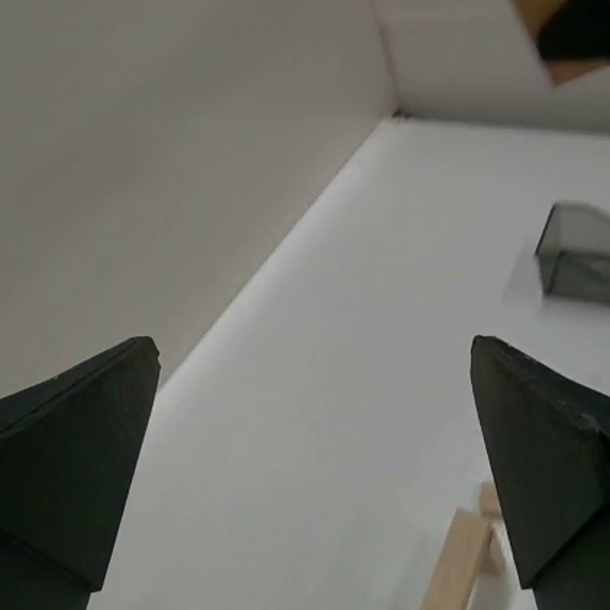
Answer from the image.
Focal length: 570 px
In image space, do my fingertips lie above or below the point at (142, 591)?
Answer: Above.
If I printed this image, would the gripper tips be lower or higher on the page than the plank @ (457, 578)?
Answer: Higher.
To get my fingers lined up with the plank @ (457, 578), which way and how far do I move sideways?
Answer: Right: 3.5 inches.
